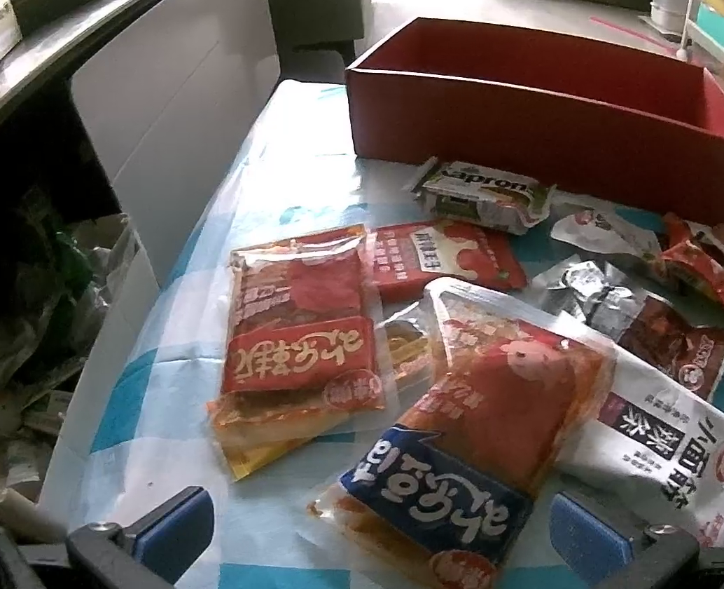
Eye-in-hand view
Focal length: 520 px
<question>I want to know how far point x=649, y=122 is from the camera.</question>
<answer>It's 279 millimetres away.</answer>
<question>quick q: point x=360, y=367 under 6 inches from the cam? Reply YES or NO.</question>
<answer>NO.</answer>
